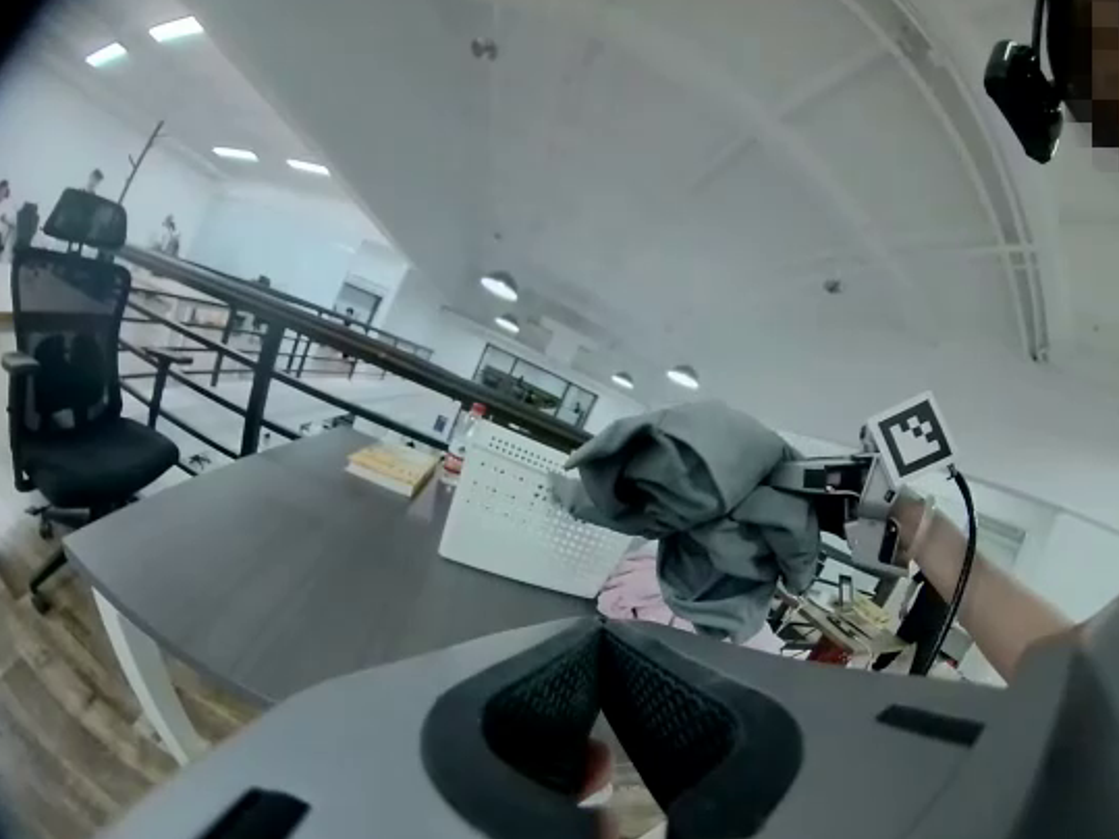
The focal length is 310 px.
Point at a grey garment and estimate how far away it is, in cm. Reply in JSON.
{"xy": [679, 474], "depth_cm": 27.0}
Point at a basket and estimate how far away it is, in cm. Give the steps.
Location: (507, 526)
Opposite edges: (458, 487), (630, 541)
Apparent size = sqrt((630 - 458)**2 + (541 - 487)**2) = 180 px
Physical size ~ 31.1 cm
Depth = focal length * physical size / apparent size = 310 * 31.1 / 180 = 53.6 cm
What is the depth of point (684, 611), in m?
0.333
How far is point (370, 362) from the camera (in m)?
0.849
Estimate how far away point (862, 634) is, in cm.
118.0
